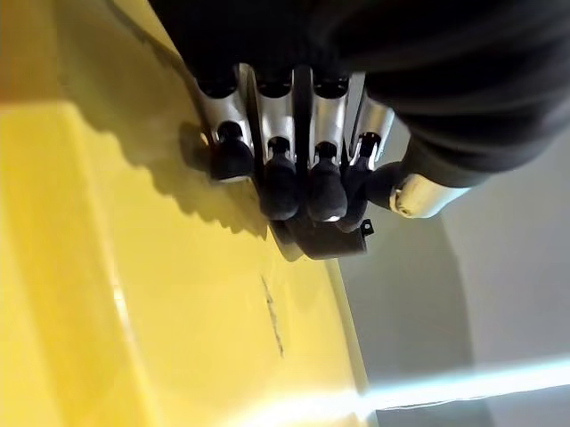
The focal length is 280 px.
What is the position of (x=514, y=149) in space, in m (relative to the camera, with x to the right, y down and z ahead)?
(0.048, -0.017, 0.060)

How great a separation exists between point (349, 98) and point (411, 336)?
2.606ft

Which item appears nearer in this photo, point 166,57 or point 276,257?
point 166,57

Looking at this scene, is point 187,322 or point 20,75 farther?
point 187,322

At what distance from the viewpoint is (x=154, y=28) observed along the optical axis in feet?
0.36

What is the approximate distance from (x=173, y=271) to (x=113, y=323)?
0.03 metres

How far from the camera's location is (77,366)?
6.0cm

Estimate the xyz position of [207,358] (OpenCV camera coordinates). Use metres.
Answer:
(-0.029, 0.046, 0.098)

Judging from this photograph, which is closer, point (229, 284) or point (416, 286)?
point (229, 284)

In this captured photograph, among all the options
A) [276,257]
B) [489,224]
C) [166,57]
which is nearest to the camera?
[166,57]

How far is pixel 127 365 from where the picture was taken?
6.2cm

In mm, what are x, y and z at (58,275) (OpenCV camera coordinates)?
(-50, 10, 60)

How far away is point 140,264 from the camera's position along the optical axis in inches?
2.89

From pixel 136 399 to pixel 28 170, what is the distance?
56 millimetres

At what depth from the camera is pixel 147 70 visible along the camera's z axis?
0.10m

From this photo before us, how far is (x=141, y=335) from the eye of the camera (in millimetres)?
68

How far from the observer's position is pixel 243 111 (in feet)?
0.33

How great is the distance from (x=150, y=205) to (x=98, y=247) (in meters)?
0.03

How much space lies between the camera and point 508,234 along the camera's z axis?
0.69m

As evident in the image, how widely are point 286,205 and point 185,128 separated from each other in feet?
0.17

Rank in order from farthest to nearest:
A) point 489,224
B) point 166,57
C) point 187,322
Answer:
point 489,224
point 166,57
point 187,322

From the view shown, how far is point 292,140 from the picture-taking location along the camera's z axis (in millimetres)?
106

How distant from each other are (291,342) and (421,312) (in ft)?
2.26
